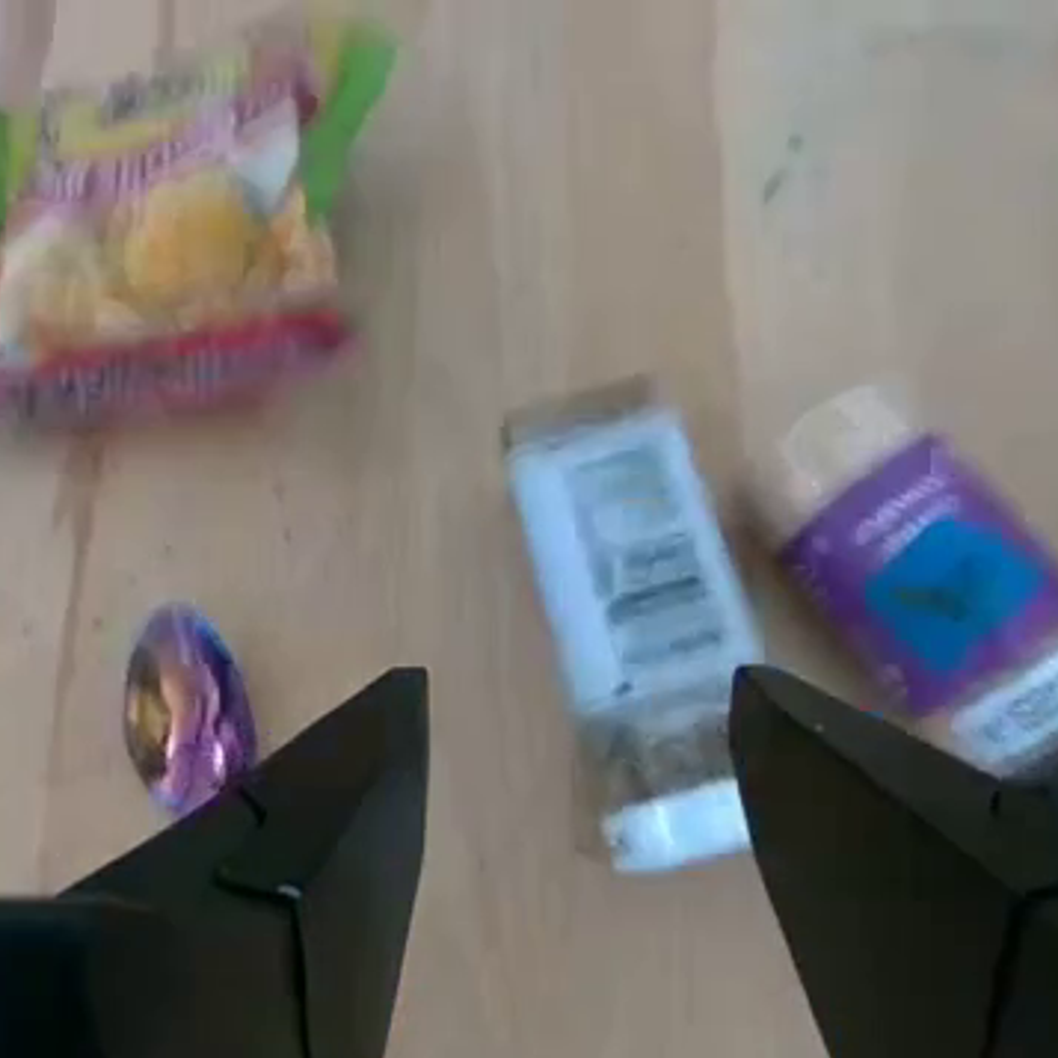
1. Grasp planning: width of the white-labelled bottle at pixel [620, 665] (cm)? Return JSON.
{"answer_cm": 4.2}
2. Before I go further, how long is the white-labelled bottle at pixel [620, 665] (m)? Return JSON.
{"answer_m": 0.108}
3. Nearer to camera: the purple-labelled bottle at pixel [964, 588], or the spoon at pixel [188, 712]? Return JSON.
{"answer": "purple-labelled bottle"}
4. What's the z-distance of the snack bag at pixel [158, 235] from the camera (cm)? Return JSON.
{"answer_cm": 24.9}
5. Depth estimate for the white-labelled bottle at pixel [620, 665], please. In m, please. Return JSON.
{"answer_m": 0.204}
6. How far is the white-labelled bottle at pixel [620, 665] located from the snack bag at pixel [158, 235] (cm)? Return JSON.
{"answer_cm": 16.2}
